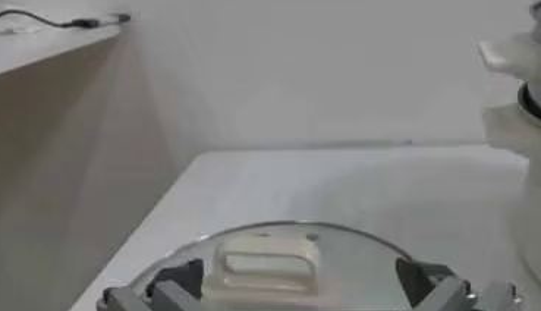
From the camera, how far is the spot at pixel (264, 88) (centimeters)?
73.5 cm.
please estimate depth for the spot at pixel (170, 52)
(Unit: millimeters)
739 mm.
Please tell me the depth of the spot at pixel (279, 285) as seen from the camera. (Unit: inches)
15.2 in.
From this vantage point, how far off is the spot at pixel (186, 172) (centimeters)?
71.8 cm.
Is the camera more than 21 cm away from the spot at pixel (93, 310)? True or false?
True.
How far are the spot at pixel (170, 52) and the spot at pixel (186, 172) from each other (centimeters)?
18.6 cm.
